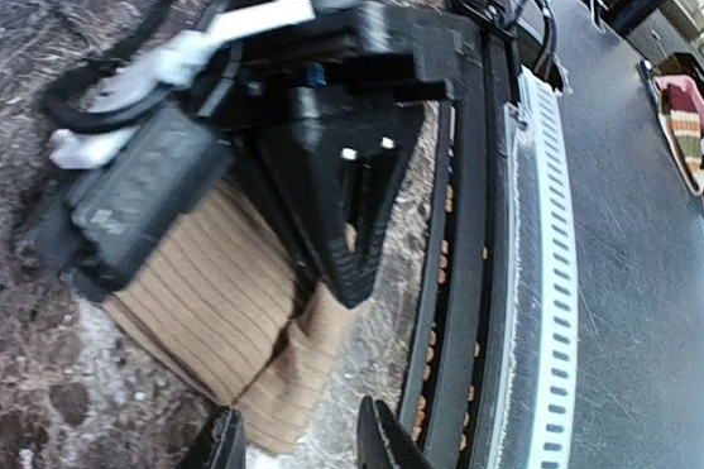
[request] Would the gripper have to move left or right to meet the plain tan-brown fabric sock at (216, 306)? Reply in plain English.
[reply] That's left.
[request] The plain tan-brown fabric sock at (216, 306): how far in front of the fingers, along the direction the hand points? Give it in centimetres. Reply in plain English.
[reply] Approximately 6.9 centimeters.
